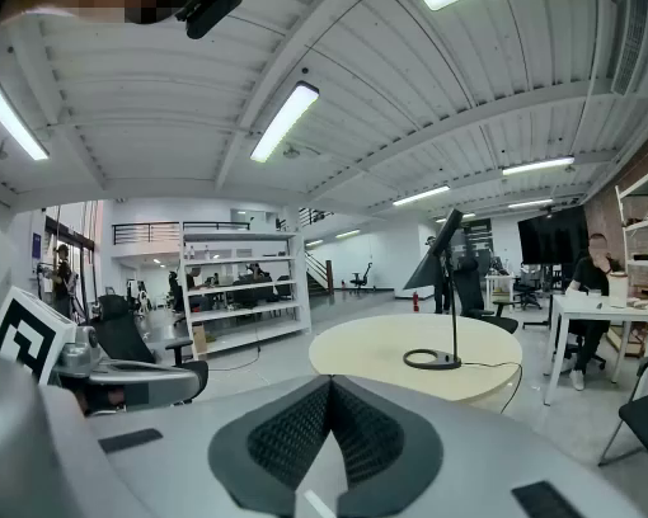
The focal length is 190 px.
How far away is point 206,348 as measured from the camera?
2511 millimetres

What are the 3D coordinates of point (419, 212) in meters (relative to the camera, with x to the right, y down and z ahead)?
(2.950, -1.485, 5.549)

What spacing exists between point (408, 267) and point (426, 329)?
516.3 centimetres

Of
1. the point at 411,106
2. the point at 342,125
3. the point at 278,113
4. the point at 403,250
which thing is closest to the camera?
the point at 278,113

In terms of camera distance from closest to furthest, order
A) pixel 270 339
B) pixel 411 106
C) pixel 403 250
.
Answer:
pixel 411 106
pixel 270 339
pixel 403 250

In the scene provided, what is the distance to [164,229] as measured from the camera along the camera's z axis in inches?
298.65

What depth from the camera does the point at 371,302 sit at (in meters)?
5.747

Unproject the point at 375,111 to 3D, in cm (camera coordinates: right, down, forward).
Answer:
(60.1, -181.8, 202.8)

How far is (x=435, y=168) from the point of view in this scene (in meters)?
3.372

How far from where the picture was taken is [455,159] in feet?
9.707

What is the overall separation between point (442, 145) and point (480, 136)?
2.032ft

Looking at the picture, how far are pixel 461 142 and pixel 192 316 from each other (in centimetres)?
503.3

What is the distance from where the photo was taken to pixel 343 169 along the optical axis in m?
3.487

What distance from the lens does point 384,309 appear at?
16.863ft

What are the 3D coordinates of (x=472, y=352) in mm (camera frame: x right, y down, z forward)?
(666, 407, 667)

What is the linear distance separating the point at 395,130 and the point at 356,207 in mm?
3100

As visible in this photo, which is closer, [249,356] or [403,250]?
[249,356]

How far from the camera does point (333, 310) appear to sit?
496.9cm

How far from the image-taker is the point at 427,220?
18.740 ft

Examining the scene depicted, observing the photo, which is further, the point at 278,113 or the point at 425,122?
the point at 425,122

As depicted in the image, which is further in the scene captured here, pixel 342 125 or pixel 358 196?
pixel 358 196

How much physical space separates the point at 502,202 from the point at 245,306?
711.2 cm

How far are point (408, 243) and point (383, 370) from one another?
5653mm
